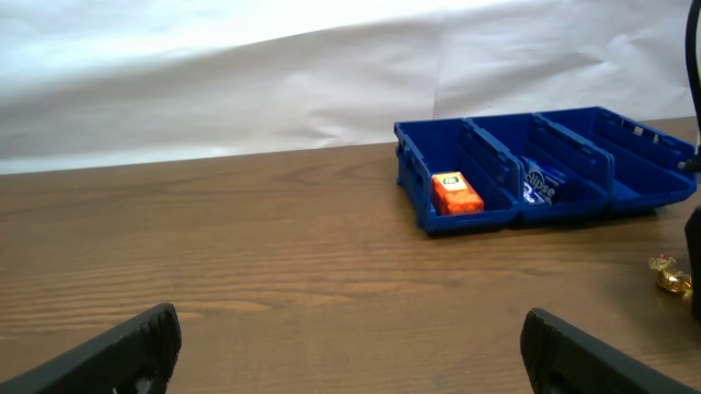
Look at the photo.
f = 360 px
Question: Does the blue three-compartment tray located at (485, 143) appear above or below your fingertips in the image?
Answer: above

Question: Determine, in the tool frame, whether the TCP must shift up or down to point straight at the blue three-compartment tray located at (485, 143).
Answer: down

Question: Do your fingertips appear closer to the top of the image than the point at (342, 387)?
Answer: yes

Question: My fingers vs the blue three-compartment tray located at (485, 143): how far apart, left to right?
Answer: 14.4 cm to the right

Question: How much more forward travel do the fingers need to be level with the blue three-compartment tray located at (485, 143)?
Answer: ~33.7 cm

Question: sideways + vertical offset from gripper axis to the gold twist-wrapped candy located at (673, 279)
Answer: 27.9 cm to the right, then 12.9 cm down

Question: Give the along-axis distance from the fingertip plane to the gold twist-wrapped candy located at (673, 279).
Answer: ~19.3 cm

